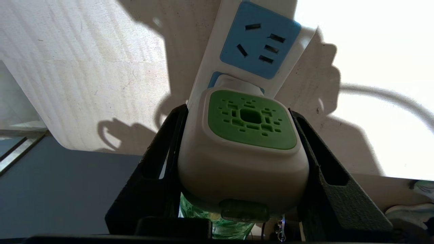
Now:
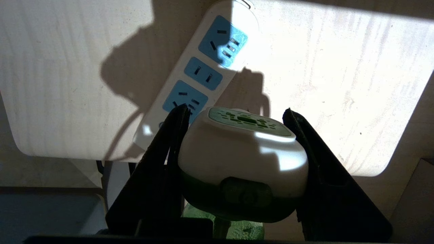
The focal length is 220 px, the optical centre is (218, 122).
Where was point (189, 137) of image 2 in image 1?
on the gripper
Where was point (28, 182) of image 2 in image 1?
hidden
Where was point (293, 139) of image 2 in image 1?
on the gripper
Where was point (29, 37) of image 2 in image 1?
[29, 35]
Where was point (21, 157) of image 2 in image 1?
hidden
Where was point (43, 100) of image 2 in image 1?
[68, 104]
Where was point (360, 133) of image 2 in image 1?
out of view
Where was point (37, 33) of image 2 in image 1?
[34, 29]
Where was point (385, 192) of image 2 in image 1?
out of view
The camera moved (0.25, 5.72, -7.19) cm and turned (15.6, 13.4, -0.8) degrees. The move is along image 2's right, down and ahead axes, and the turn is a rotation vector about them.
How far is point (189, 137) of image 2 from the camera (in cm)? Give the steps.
In image 1: it moves with the camera, so can't triangulate
Depth ≈ 8.3 cm
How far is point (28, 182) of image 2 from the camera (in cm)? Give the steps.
In image 1: hidden, so can't triangulate
Depth ≈ 120.1 cm
